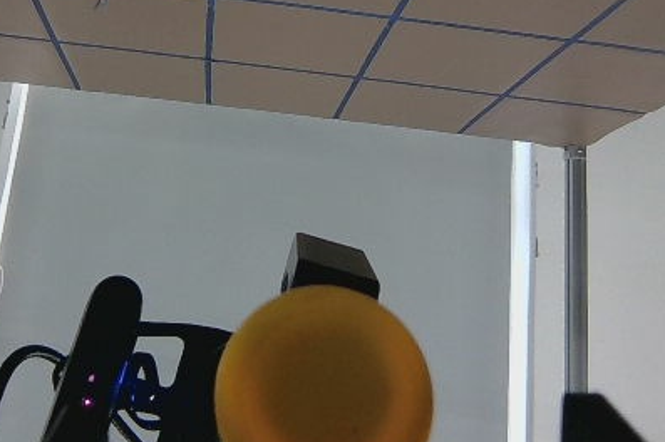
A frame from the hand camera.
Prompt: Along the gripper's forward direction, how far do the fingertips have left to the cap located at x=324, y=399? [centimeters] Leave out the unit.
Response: 0.6

